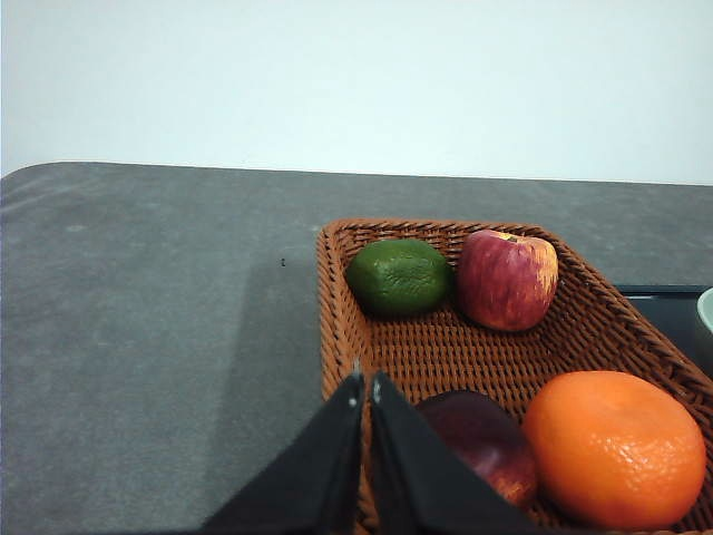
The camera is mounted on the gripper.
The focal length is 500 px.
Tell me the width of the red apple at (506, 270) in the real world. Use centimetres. Probably around 6.7 centimetres.
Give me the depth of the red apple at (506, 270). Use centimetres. Somewhere near 34.1 centimetres.
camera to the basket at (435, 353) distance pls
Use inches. 13.7 inches from the camera.
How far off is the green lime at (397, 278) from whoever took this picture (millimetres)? Estimated at 354 millimetres.
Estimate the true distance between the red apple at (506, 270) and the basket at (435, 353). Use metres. They're about 0.075 metres apart.
